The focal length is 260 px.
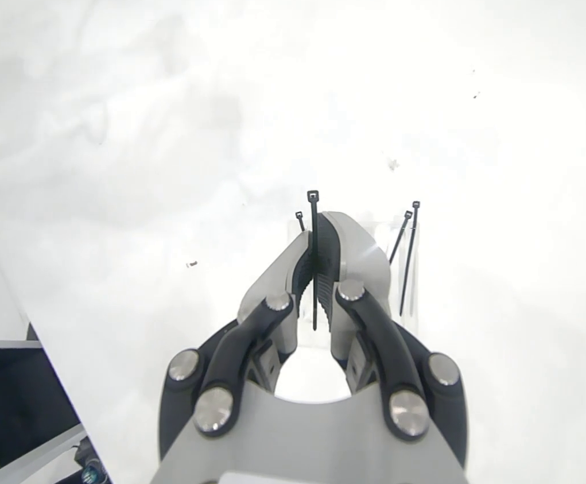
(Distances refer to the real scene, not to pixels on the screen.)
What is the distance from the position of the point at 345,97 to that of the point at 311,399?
0.265 m

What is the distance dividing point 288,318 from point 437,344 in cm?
17.3

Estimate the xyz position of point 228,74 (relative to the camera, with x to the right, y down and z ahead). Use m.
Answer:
(-0.061, -0.162, 0.244)

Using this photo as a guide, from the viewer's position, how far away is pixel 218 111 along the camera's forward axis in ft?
0.811

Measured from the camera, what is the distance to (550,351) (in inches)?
6.91

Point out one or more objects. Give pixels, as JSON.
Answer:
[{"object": "black zip tie", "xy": [314, 266]}]

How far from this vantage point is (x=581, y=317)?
0.169 metres

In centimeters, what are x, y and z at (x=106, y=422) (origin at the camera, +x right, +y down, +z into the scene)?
(-18.7, 18.2, 28.7)

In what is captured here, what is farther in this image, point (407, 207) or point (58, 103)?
point (58, 103)

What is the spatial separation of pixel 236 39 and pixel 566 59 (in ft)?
0.896

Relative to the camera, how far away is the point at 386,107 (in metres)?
0.204

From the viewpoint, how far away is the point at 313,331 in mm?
225

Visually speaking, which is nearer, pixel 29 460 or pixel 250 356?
pixel 250 356

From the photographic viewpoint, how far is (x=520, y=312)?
18.1 cm

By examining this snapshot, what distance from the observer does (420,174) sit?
0.198 meters

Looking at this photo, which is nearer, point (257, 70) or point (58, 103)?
point (257, 70)

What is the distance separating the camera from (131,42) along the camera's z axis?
27.2 centimetres

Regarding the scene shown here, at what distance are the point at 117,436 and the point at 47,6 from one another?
0.473 meters
